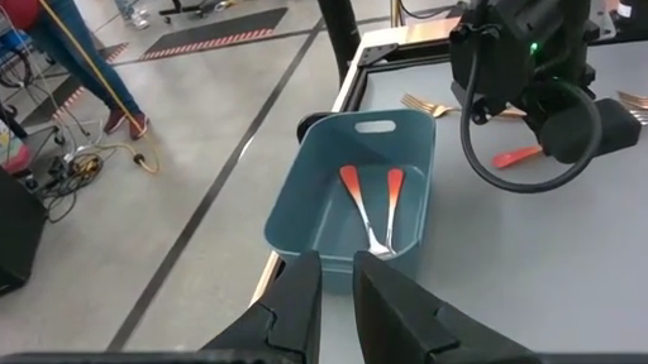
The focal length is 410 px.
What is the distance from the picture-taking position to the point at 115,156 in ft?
8.316

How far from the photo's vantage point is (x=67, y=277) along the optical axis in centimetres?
182.4

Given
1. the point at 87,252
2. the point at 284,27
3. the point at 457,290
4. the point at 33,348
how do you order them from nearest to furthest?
1. the point at 457,290
2. the point at 33,348
3. the point at 87,252
4. the point at 284,27

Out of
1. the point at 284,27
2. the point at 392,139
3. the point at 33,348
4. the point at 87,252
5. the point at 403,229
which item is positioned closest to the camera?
the point at 403,229

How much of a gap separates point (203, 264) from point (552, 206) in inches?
57.73

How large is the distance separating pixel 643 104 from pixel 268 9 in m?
3.537

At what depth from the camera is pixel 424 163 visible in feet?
1.552

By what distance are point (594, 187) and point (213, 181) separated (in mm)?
1824

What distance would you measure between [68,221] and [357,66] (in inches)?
83.05

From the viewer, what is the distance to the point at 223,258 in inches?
64.40

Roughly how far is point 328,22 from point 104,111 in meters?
2.018

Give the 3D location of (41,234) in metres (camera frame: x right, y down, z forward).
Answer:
(-1.544, 0.285, 2.121)

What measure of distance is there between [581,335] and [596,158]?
0.200m

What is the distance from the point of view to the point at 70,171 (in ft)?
8.174

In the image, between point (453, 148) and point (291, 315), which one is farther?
point (453, 148)

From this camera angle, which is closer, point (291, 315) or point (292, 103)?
point (291, 315)

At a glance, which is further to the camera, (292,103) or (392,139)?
(292,103)

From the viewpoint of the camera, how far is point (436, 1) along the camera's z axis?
8.813ft

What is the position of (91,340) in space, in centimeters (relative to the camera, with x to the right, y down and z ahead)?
(-90.4, 61.8, 151.2)

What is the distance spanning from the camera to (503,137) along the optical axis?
1.611 feet

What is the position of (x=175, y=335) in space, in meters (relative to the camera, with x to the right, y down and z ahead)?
(-0.537, 0.554, 1.425)

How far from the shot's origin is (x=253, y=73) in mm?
2793

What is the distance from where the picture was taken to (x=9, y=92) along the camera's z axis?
314.3 centimetres
